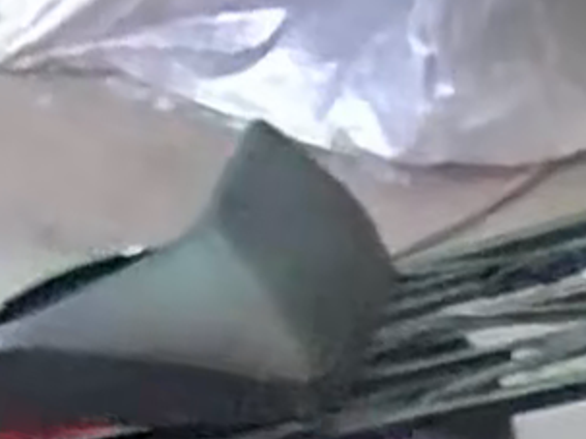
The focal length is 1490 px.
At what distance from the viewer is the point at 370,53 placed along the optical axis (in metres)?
1.330

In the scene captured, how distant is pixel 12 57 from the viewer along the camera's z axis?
1.455 meters

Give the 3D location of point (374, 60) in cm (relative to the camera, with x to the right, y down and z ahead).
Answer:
(7.2, -14.1, 133.1)

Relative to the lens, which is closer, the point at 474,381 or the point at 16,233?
the point at 474,381

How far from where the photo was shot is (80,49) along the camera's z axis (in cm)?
142.7

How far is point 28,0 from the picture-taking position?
1537 mm

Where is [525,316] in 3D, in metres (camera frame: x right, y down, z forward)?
(0.123, 0.051, 0.792)

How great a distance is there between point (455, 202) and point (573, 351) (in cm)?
63.4

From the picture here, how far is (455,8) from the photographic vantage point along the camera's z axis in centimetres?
126.2

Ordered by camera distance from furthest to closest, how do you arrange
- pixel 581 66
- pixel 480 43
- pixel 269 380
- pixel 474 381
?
pixel 581 66
pixel 480 43
pixel 474 381
pixel 269 380

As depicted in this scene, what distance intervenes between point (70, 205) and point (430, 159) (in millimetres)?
338

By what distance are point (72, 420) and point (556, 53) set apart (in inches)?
35.36

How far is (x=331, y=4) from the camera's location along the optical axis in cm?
139.5

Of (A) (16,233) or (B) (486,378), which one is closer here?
(B) (486,378)

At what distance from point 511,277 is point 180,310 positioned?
0.710 feet

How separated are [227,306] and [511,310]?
189mm

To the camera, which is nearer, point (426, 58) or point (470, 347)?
point (470, 347)

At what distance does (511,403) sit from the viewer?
0.736 m

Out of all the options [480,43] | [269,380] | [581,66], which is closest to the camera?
[269,380]

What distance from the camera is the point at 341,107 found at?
4.543 ft

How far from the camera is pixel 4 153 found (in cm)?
140.2

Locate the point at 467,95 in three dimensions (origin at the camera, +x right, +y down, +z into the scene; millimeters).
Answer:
(155, -110, 1330)

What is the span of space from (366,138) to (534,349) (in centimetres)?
64.7
